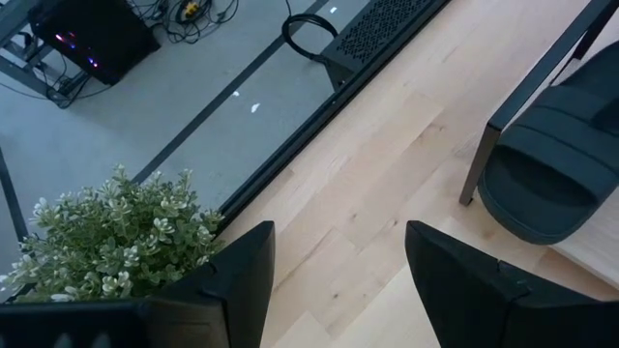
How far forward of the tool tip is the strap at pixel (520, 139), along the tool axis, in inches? 7.3
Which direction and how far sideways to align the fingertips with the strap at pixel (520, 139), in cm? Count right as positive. 18.1
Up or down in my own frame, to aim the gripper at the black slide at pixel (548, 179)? down
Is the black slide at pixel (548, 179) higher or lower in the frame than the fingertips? higher
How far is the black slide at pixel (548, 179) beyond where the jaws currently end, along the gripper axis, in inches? 6.3
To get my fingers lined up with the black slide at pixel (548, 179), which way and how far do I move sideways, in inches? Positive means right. 7.8
